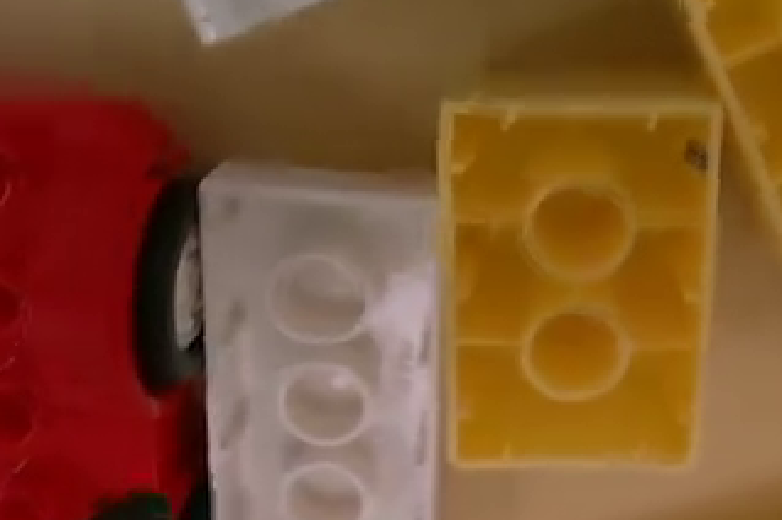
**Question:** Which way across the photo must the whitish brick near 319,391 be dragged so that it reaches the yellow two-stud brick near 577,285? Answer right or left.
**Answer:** right

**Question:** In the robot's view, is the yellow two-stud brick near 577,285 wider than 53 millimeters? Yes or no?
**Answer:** no

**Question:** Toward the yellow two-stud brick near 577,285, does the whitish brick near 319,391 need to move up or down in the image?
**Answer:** up

